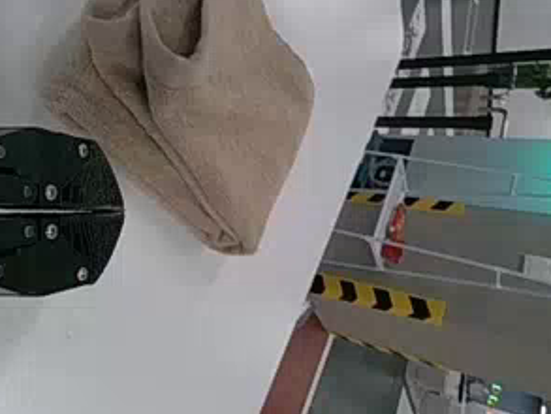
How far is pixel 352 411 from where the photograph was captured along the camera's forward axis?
12.922 ft

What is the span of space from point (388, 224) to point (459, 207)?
0.498 m

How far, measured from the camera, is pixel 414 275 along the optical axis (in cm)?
206.6

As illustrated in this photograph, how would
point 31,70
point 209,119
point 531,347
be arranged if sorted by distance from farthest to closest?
1. point 531,347
2. point 209,119
3. point 31,70

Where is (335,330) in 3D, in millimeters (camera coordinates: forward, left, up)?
(2787, -406, -837)

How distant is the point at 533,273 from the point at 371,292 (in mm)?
759

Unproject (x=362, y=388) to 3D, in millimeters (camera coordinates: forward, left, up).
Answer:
(4112, -865, -1824)

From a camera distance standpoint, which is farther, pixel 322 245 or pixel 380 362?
pixel 380 362

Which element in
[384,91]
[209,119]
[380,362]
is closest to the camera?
[209,119]

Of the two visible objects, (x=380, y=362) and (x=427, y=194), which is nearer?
(x=427, y=194)

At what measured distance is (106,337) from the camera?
0.271 m

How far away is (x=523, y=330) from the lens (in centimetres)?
183.7

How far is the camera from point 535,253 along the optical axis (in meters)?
2.030

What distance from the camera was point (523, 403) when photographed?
12098 mm

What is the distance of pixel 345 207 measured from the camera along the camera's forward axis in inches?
102.02

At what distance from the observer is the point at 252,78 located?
0.298m

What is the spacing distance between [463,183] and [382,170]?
51.0 centimetres

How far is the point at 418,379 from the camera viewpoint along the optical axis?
20.227ft

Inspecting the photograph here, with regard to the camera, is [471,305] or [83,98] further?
[471,305]

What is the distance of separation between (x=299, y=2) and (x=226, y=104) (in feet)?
0.758

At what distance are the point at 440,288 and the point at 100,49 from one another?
6.936ft

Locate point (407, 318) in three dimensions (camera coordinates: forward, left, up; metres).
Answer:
(2.164, -0.689, -0.588)

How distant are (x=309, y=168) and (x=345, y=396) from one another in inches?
141.69
